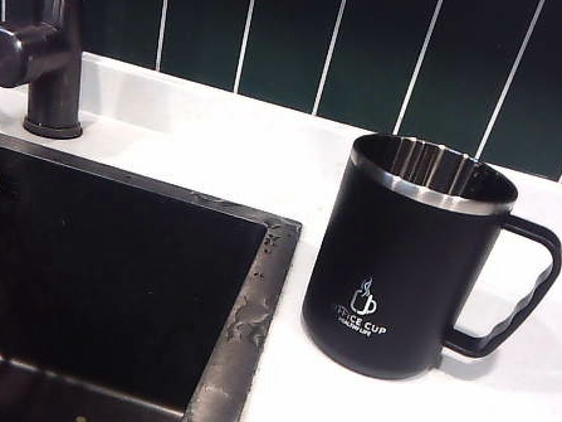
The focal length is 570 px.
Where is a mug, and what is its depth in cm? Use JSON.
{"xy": [423, 209], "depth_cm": 25.7}
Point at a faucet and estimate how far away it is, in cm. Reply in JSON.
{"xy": [40, 54], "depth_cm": 42.9}
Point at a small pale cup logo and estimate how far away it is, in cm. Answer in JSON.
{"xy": [363, 297], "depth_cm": 28.7}
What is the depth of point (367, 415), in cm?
28.1
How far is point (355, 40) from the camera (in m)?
0.50
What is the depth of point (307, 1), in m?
0.49
